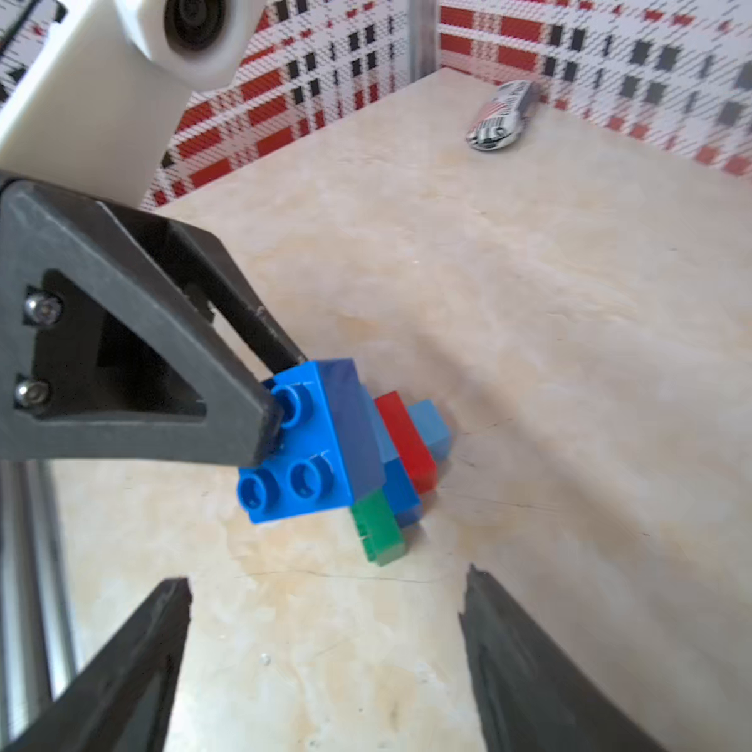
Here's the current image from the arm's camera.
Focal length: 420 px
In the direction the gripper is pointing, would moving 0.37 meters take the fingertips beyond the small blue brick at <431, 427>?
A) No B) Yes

B) Yes

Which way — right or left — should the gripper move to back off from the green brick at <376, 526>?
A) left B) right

A) left

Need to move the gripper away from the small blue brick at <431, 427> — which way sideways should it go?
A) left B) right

A) left

